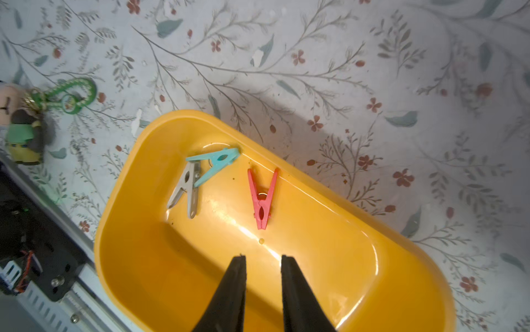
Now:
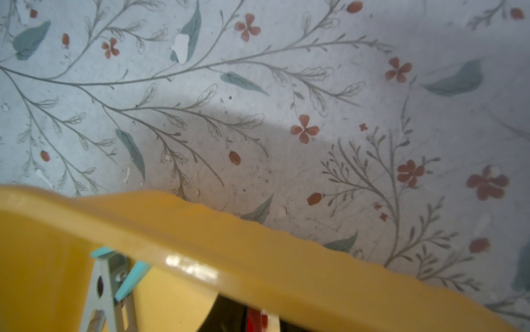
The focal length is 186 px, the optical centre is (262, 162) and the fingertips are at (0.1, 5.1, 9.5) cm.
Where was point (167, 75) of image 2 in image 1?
[245, 71]
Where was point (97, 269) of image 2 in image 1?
[187, 167]
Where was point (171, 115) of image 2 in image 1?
[243, 95]
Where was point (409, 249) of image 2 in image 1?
[354, 201]
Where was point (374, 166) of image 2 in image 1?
[347, 154]
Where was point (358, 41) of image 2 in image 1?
[357, 83]
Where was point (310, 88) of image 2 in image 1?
[324, 102]
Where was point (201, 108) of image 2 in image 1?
[261, 96]
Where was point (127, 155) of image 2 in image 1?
[212, 111]
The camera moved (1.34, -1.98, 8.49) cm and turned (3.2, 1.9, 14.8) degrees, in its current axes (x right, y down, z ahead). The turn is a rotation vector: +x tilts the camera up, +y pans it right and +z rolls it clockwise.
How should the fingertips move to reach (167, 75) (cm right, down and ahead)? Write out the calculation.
In image 1: (245, 71)
Lens distortion: small, but non-square pixels can throw off triangulation
Depth by eye ≈ 11.3 cm
Right of the camera ≈ -5.8 cm
Down from the camera ≈ -5.0 cm
From the fingertips = (right, down, depth) - fingertips = (-5.8, -5.0, 11.3) - (0.1, 5.1, 9.5) = (-5.9, -10.1, 1.8) cm
Between the fingers? no
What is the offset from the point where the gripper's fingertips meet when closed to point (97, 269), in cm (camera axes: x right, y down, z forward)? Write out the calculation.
In image 1: (187, 167)
Lens distortion: small
With the camera's turn undone = (187, 167) rotated by (-3.2, -1.9, -14.8) degrees = (185, 198)
Parallax in x = 185 - 97 = 88 px
Pixels from centre = 185 - 262 = -77 px
Depth = (focal length * move right - pixels from centre * move ahead) / parallax = (186 * 1.34 - (-77) * 8.49) / 88 = (249.24 - (-653.73)) / 88 = 902.97 / 88 = 10.3 cm
Right of the camera ≈ -9.2 cm
Down from the camera ≈ 5.6 cm
From the fingertips = (right, down, depth) - fingertips = (-9.2, 5.6, 10.3) - (0.1, 5.1, 9.5) = (-9.3, 0.5, 0.8) cm
Between the fingers? no
